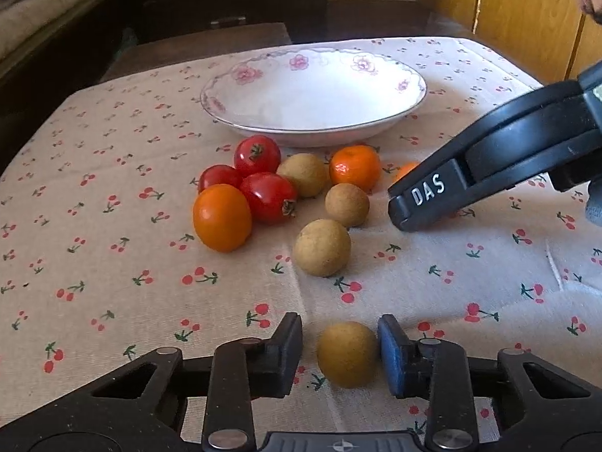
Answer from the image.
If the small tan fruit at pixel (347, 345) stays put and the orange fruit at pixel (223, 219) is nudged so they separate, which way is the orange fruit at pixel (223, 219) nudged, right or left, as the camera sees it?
left
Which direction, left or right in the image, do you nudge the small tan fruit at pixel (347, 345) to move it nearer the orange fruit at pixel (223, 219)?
left
